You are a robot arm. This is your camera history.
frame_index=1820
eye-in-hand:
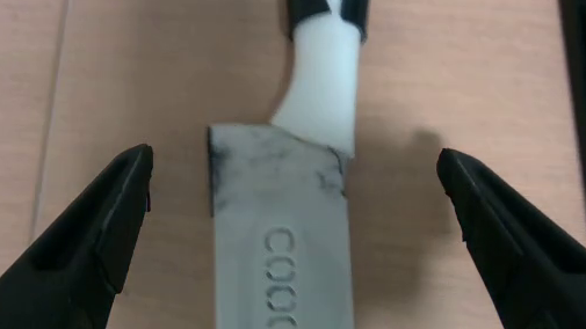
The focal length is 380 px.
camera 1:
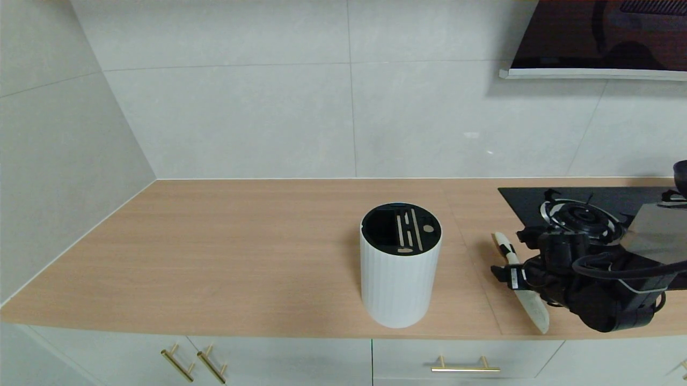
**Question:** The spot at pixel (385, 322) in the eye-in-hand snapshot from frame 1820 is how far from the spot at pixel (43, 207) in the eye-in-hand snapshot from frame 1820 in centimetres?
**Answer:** 14.3 centimeters

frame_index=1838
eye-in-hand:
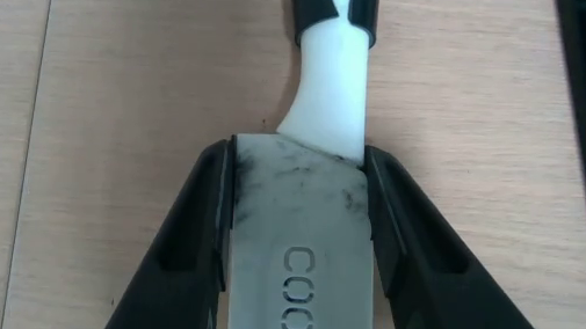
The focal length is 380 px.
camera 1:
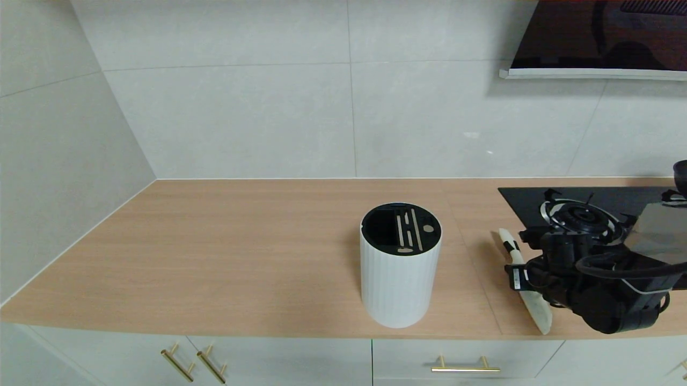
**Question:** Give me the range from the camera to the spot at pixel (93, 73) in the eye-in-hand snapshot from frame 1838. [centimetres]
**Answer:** 15.6 centimeters

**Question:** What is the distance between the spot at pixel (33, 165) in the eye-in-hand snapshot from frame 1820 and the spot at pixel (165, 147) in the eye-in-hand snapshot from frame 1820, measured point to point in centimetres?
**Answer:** 5.5 centimeters

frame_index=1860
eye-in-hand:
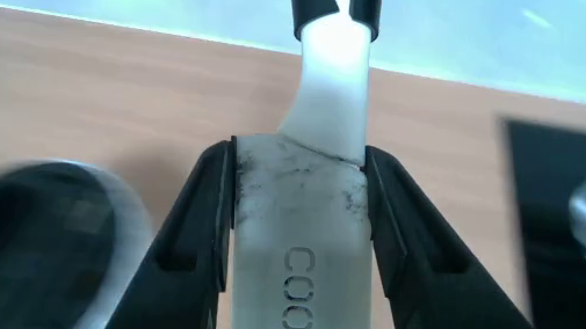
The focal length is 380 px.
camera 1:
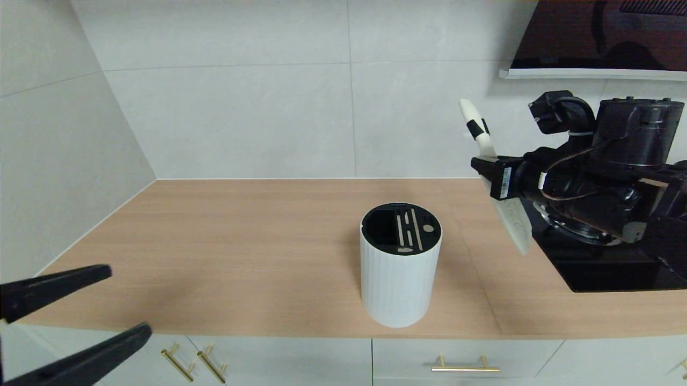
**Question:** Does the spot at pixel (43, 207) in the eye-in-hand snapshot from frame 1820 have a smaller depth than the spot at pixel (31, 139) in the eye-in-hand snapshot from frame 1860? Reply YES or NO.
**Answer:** YES

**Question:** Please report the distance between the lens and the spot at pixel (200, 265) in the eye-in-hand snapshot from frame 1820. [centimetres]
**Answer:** 14.5 centimeters

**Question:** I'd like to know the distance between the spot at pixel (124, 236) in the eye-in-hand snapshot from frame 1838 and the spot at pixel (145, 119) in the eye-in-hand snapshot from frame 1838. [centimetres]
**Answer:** 4.9 centimeters

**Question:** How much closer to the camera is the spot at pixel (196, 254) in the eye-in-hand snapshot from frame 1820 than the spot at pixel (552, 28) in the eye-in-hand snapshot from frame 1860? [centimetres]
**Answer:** 42.8 centimeters

